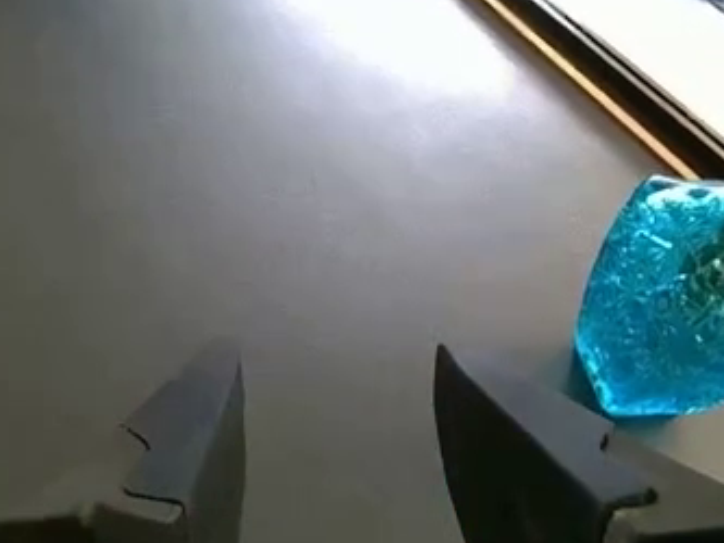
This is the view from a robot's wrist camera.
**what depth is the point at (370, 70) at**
I'd estimate 45.7 cm.

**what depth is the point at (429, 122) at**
I'd estimate 43.6 cm.

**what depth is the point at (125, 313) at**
I'd estimate 29.3 cm.

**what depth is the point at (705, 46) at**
I'd estimate 257.8 cm.

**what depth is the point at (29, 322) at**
I'd estimate 27.8 cm.

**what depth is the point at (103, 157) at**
I'd estimate 34.8 cm.

